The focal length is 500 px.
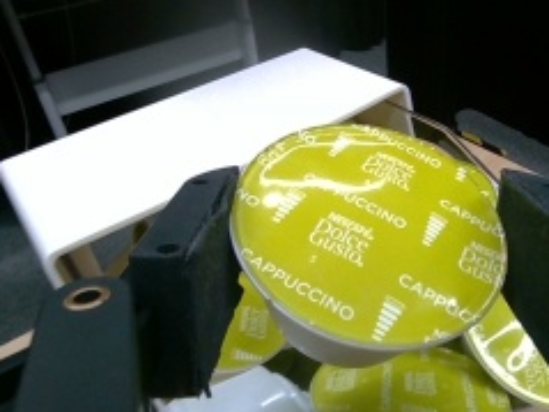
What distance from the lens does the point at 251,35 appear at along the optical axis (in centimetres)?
175.8

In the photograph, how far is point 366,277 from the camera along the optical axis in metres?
0.08

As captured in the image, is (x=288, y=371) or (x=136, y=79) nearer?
(x=288, y=371)

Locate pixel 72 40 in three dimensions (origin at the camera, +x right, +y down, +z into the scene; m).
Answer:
(-0.667, -0.552, 1.678)

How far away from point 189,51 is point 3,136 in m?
0.67

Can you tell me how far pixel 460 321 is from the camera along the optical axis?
0.08 meters

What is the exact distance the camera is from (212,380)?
0.13 m

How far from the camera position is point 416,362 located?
0.474 feet

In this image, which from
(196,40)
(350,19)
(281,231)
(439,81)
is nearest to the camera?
(281,231)

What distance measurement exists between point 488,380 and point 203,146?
0.373 ft

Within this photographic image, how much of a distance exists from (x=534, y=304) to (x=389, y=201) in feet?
0.10

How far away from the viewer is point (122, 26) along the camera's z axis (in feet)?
5.57

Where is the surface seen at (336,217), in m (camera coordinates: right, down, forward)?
(0.012, 0.002, 0.091)

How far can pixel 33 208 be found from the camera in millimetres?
153

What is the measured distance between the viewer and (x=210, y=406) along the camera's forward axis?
5.03 inches

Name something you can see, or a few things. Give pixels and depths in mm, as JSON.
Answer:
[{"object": "yellow capsule", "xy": [368, 235], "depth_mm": 89}]

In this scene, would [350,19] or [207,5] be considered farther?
[350,19]

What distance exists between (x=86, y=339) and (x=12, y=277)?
1.57m
